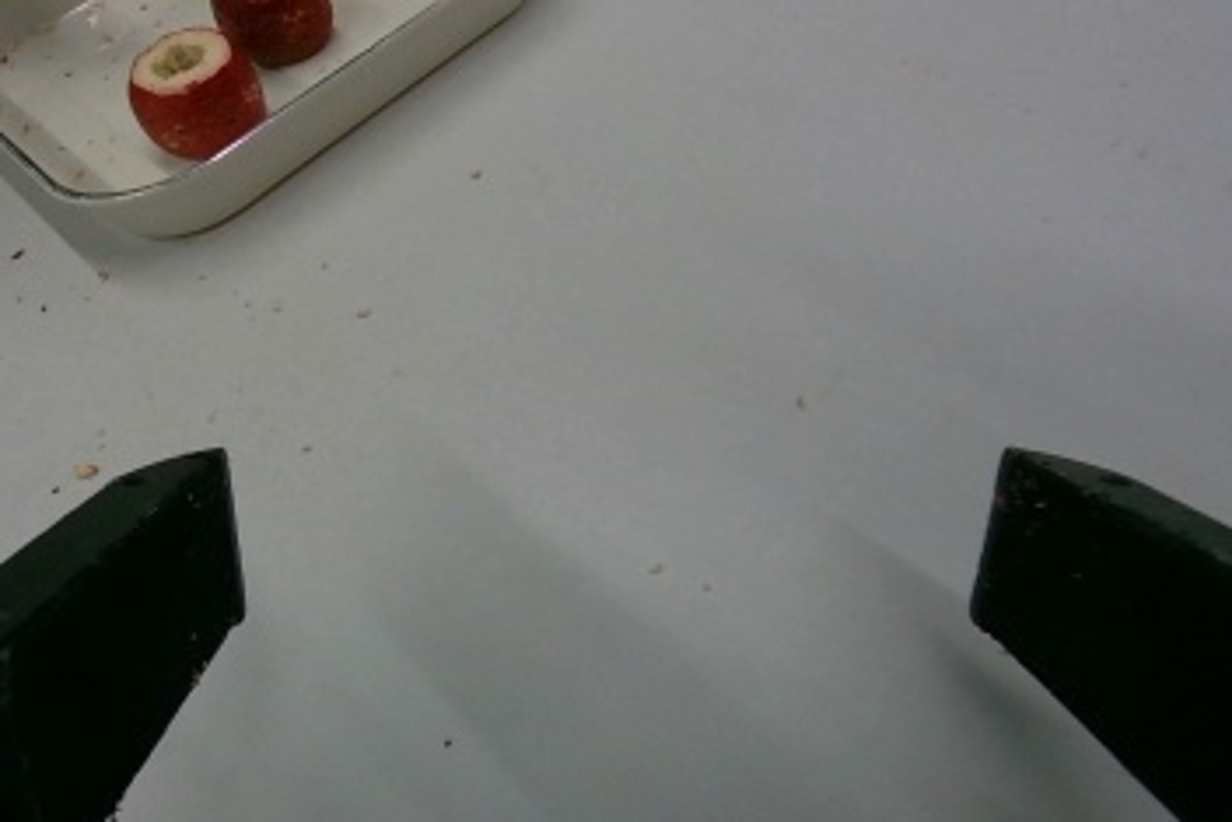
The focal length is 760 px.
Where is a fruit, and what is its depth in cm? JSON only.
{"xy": [197, 89], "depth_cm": 17.5}
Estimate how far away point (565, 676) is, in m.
0.11
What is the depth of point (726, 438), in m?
0.13
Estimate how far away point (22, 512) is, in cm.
14.3
